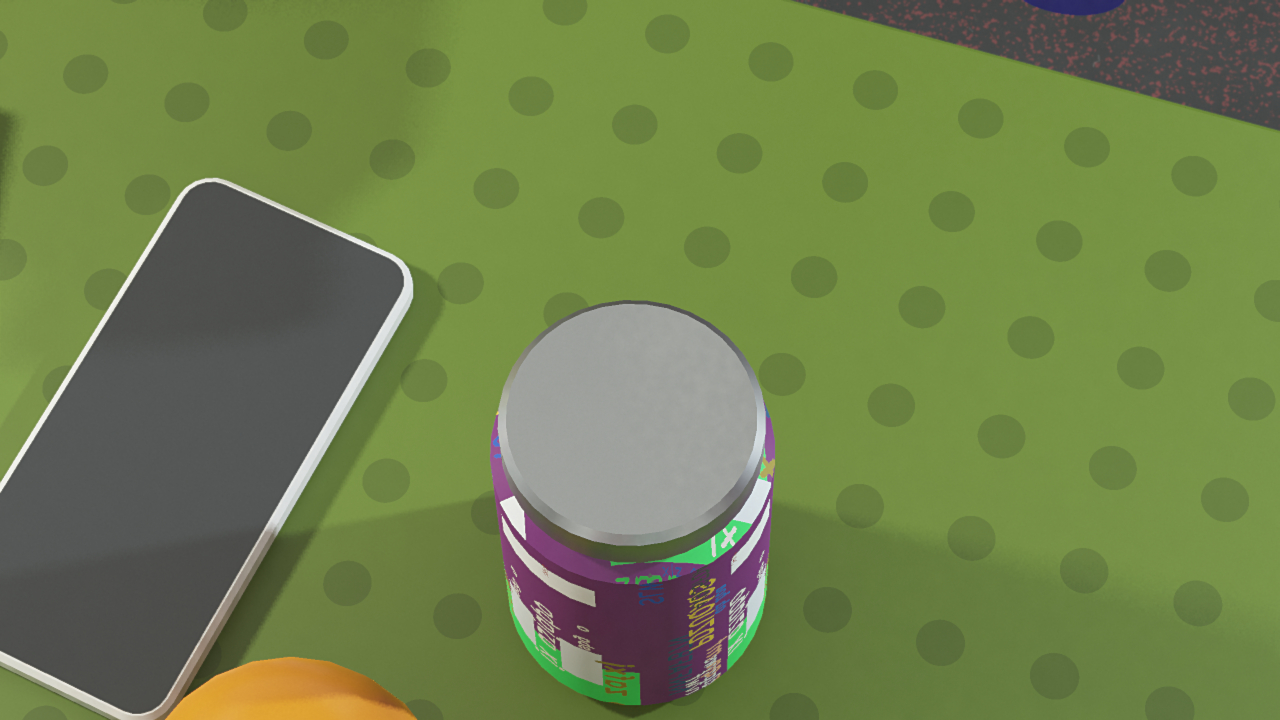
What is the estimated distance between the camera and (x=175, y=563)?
2.882 ft

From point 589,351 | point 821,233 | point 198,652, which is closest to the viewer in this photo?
point 589,351

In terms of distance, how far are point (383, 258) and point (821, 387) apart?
126 millimetres

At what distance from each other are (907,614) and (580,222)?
0.15m

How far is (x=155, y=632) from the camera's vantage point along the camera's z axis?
0.87 m

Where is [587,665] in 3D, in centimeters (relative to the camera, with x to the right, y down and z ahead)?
(-1.3, 7.8, 84.1)

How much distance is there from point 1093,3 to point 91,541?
0.30 meters

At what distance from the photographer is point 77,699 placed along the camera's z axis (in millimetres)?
866

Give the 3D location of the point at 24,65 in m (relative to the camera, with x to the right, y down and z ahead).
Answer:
(-0.177, -0.085, 0.952)

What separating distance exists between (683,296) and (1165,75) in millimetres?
1158

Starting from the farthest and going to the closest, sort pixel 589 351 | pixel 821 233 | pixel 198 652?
1. pixel 821 233
2. pixel 198 652
3. pixel 589 351

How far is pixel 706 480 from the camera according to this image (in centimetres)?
77.1

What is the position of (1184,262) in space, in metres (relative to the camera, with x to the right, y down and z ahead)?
(0.152, -0.027, 0.921)

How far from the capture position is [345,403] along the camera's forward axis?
2.949ft

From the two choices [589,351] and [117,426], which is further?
[117,426]

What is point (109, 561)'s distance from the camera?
87.9 centimetres

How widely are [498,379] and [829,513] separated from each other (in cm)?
9.9

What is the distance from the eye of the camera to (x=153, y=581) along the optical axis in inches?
34.50

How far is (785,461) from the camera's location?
2.945 feet

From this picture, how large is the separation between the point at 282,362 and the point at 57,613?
92mm

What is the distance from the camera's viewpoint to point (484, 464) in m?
0.90

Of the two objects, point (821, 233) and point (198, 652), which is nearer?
point (198, 652)

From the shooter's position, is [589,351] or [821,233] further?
[821,233]
